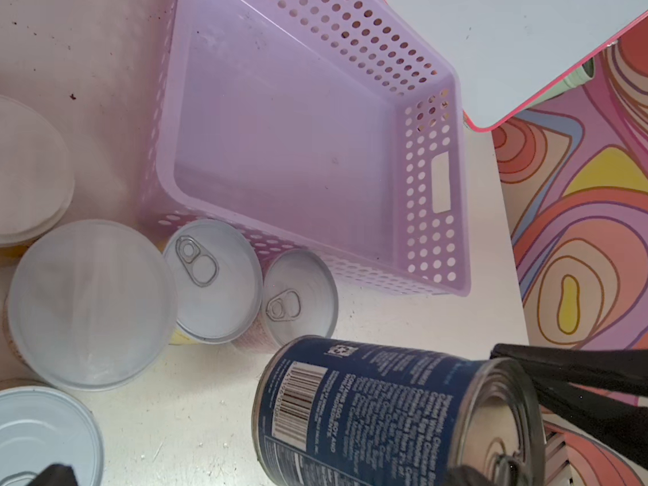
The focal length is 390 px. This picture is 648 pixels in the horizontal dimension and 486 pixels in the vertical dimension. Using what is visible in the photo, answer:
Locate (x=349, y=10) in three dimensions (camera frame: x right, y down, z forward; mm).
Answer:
(20, -213, 404)

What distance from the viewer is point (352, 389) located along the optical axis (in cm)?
16.8

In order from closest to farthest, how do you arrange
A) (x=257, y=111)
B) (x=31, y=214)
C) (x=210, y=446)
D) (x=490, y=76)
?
(x=31, y=214), (x=210, y=446), (x=257, y=111), (x=490, y=76)

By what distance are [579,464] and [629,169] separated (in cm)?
45.8

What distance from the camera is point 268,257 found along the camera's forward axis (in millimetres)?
288

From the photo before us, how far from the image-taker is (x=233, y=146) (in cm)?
33.9

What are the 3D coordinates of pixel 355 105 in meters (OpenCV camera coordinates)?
(0.032, -0.150, 0.480)

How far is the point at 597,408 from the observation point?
190 millimetres

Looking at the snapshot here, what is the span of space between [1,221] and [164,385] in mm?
152

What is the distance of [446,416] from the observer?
144 mm

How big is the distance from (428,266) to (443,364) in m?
0.295

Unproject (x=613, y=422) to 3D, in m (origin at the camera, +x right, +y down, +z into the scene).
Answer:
(0.124, 0.074, 0.188)

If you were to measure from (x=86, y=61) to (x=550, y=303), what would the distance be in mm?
769

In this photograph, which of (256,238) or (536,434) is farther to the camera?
(256,238)

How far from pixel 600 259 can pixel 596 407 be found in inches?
23.56

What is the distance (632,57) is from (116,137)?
2.470 feet

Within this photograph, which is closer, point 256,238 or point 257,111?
point 256,238

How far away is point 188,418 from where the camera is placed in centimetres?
26.3

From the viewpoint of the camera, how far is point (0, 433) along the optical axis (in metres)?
0.144

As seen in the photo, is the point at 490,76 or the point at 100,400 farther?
the point at 490,76

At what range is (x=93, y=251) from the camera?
0.166 meters

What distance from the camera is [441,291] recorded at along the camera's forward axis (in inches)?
15.75

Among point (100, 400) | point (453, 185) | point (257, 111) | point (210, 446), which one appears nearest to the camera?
point (100, 400)
